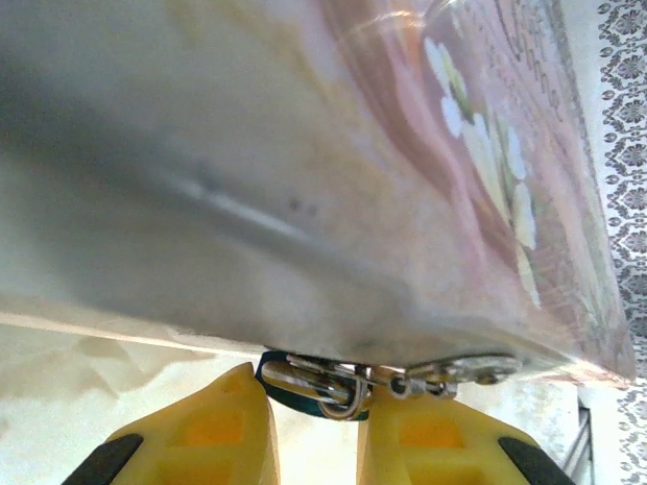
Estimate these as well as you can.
Which of the two, the surface at (624, 177) or the surface at (235, 401), is further from the camera? Reply in plain English.
The surface at (624, 177) is further away.
The surface at (183, 439) and the surface at (81, 430): which is further from the camera? Reply in plain English.
The surface at (81, 430).
From where this photo was taken, how far away is the surface at (7, 399)? Reply in plain English.
It's about 4.0 inches away.
Check if the surface at (636, 48) is closer to camera than the surface at (360, 371).
No.
